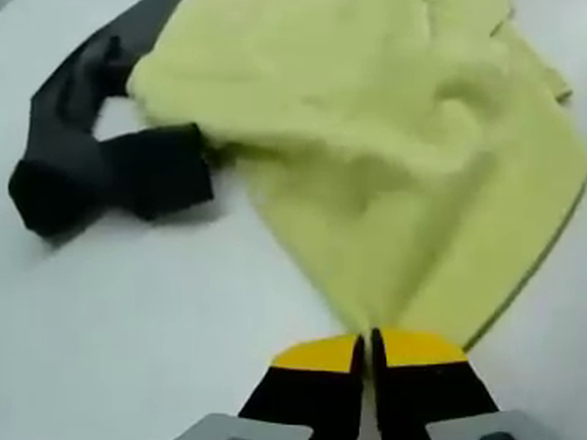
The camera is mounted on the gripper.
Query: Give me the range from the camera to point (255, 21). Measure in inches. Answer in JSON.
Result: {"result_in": 8.8}
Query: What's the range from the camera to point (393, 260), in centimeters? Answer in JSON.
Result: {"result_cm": 13.3}
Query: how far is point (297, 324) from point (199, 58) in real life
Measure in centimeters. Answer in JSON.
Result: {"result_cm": 17.6}
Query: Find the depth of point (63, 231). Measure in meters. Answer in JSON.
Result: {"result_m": 0.180}
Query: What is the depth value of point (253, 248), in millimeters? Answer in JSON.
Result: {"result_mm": 153}
